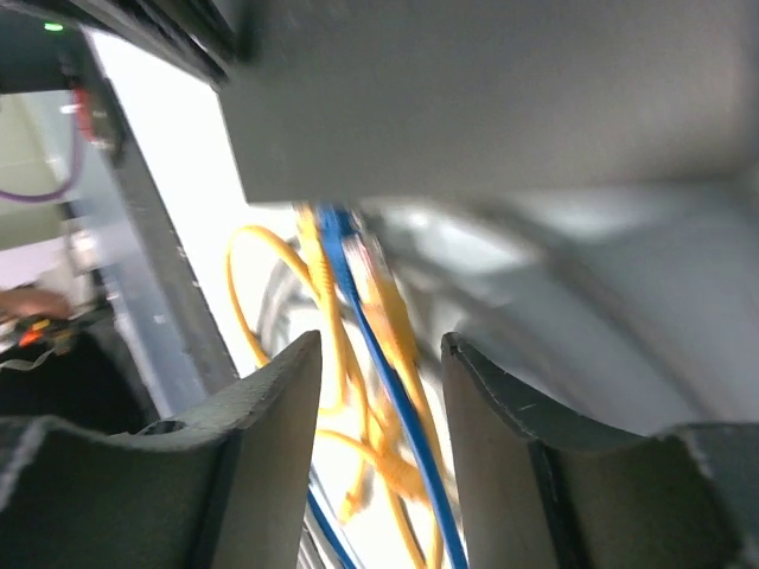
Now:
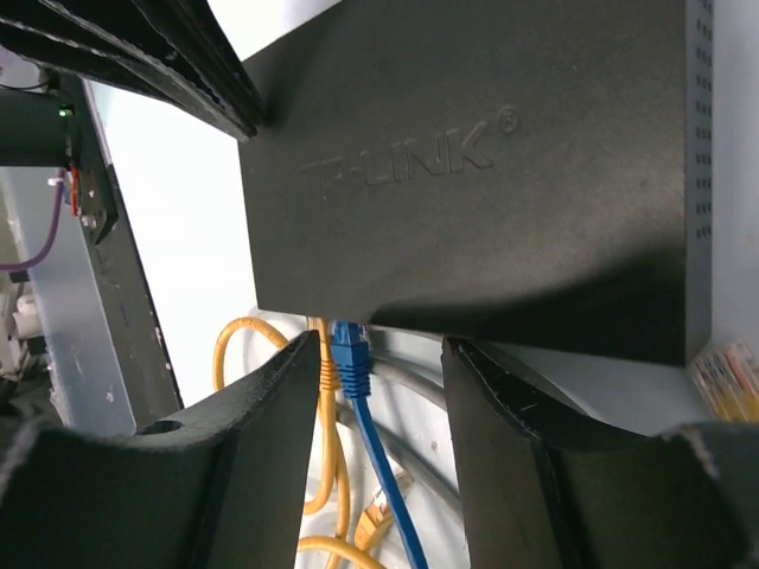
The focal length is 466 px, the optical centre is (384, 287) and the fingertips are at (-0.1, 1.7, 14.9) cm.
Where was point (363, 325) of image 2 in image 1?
[352, 208]
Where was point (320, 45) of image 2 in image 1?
out of view
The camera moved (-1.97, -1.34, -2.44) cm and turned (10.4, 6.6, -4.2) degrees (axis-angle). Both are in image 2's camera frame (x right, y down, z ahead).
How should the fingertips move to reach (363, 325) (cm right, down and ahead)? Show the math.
In image 1: (352, 208)
Lens distortion: small
Corrected for the turn = (352, 208) rotated by (-10.4, -6.6, 4.2) degrees = (301, 289)
Disparity in x = 301 - 363 = -62 px
Pixels from centre = 301 - 384 = -83 px
Depth = (focal length × move right - pixels from centre × move ahead) / disparity = (466 × (-1.97) - (-83) × (-2.44)) / (-62) = (-918.02 - 202.52) / (-62) = -1120.54 / (-62) = 18.1 cm
Right of the camera = (x - centre x) × depth / focal length = (363 - 384) × 18.1 / 466 = -0.8 cm
Down from the camera = (y - centre y) × depth / focal length = (325 - 287) × 18.1 / 466 = 1.5 cm
Offset = (right, down, depth) - fingertips = (-0.8, 1.5, 18.1) - (-0.1, 1.7, 14.9) = (-0.7, -0.2, 3.2) cm
Would the fingertips close on that exact spot? no
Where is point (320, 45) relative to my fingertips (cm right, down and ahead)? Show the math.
In image 1: out of view, so can't triangulate
Depth by eye ≈ 15.5 cm
Right of the camera = (x - centre x) × depth / focal length = (320 - 384) × 15.5 / 466 = -2.1 cm
Down from the camera = (y - centre y) × depth / focal length = (45 - 287) × 15.5 / 466 = -8.0 cm
Offset = (right, down, depth) - fingertips = (-2.1, -8.0, 15.5) - (-0.1, 1.7, 14.9) = (-2.0, -9.7, 0.6) cm
Would the fingertips close on that exact spot? no
